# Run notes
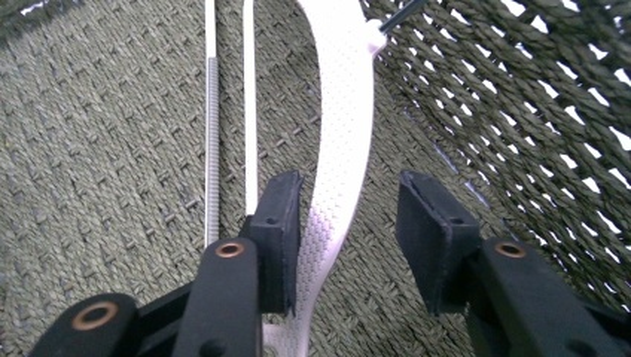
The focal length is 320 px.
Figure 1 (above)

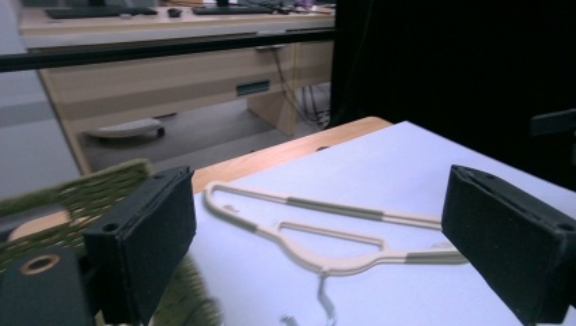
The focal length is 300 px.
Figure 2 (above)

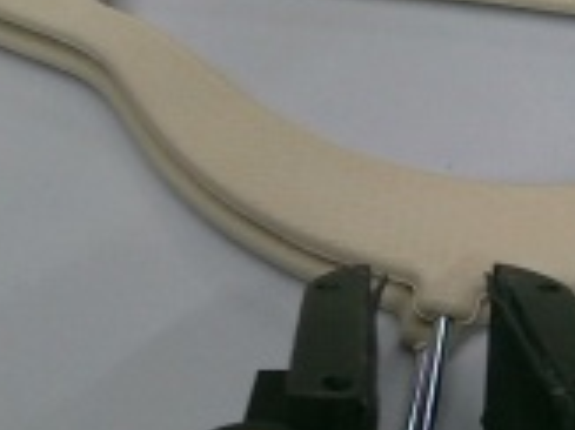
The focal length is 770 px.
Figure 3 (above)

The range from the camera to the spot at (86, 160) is 13.9 cm.
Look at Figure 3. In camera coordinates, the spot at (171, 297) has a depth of 12.4 cm.
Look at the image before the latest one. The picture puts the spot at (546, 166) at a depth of 85.7 cm.
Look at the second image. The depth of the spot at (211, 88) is 152.3 cm.
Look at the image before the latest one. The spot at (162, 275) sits 7.7 cm from the camera.
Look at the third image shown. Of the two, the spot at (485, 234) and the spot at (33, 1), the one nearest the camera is the spot at (485, 234).
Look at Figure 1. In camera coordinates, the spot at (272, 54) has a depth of 20.8 cm.
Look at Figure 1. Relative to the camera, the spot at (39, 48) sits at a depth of 21.9 cm.
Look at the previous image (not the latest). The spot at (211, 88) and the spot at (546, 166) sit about 139.1 cm from each other.
